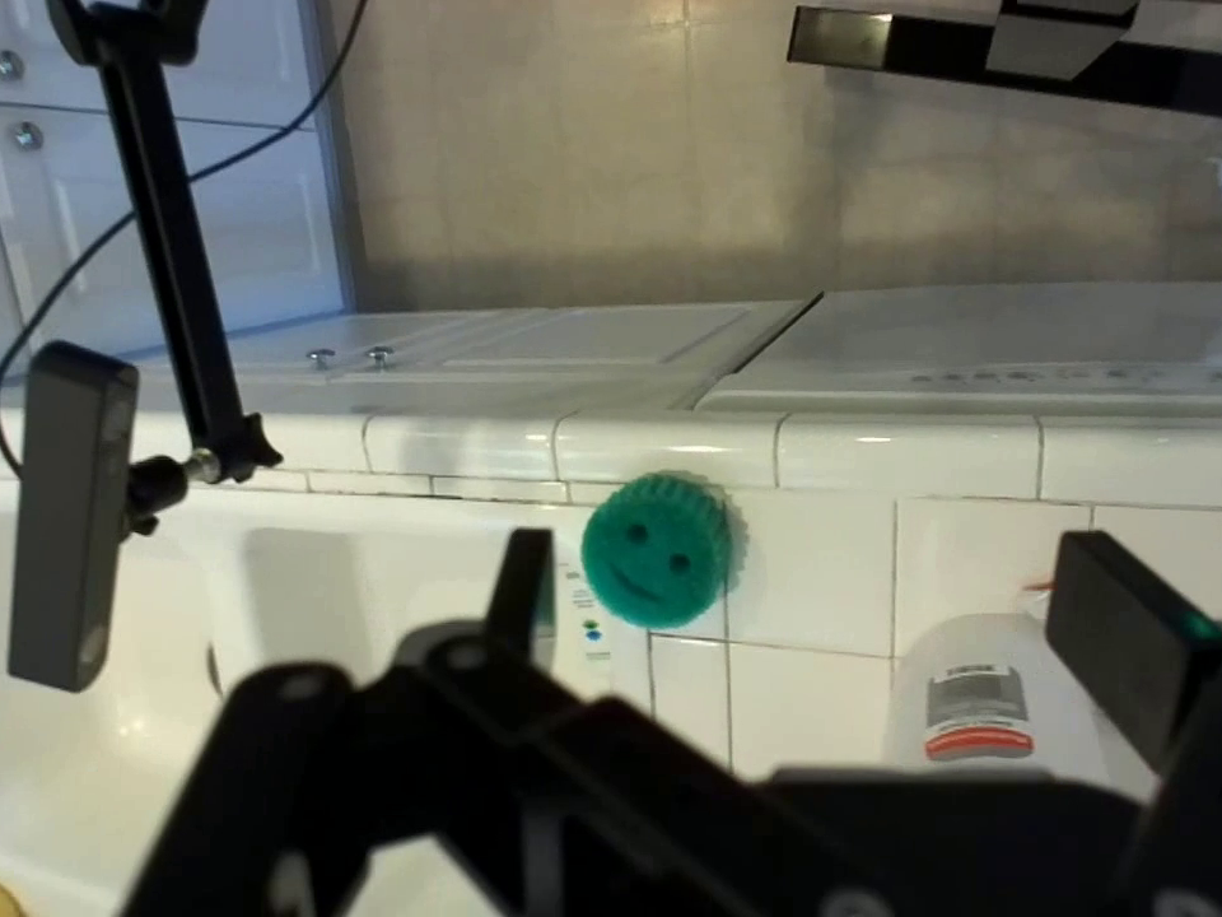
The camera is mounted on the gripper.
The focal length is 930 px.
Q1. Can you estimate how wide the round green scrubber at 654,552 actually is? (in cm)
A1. 11.0

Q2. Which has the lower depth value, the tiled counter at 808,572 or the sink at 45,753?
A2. tiled counter

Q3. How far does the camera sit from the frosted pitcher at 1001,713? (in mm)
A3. 476

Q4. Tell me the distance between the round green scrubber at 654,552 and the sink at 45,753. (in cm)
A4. 95.9

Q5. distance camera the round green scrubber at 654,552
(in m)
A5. 0.613

